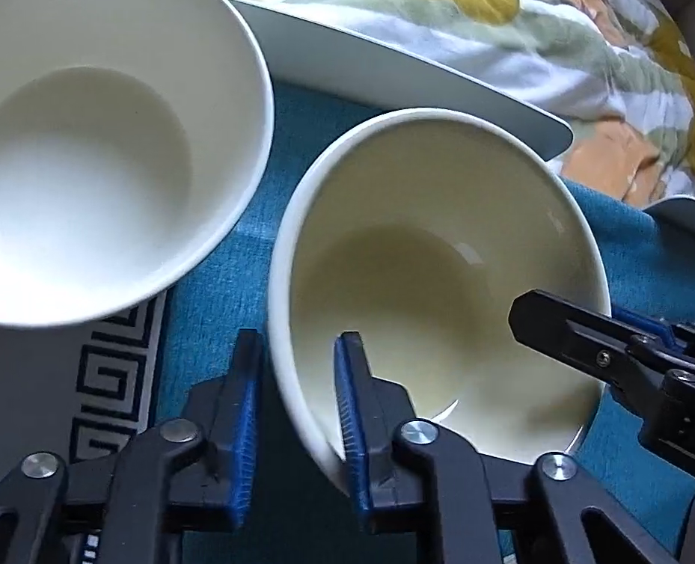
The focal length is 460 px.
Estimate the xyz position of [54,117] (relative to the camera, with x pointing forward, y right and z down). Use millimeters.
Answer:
(126, -99, -54)

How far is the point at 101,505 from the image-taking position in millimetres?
63

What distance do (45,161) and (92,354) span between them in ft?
0.22

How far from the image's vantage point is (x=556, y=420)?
5.38 inches

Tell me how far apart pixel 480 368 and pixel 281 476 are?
79 millimetres

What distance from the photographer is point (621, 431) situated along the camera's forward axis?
0.700 feet

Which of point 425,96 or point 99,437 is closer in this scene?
point 99,437

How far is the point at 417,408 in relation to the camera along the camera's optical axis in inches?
6.21

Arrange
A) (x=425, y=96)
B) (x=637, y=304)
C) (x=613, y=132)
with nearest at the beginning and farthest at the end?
(x=425, y=96)
(x=637, y=304)
(x=613, y=132)

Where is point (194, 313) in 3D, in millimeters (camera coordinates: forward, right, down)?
(143, -49, 11)

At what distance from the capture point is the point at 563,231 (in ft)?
0.47

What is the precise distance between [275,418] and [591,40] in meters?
0.63

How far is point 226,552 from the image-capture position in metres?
0.13

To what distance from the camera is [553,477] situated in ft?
0.23

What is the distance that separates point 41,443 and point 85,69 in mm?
127

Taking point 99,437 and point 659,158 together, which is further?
point 659,158

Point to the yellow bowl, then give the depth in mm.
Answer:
[438,287], 165 mm

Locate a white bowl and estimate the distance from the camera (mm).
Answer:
(68,138), 129 mm

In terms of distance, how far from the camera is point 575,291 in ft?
0.47
